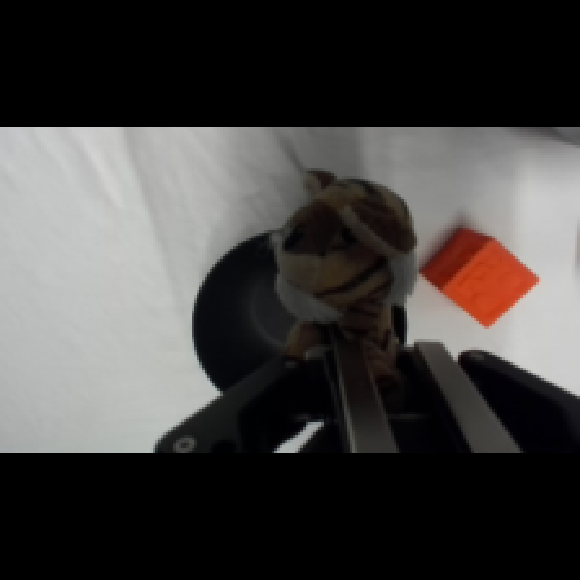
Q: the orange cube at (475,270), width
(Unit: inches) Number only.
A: 2.7
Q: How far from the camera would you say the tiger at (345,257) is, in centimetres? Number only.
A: 11.7
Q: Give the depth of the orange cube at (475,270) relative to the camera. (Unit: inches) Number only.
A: 9.8
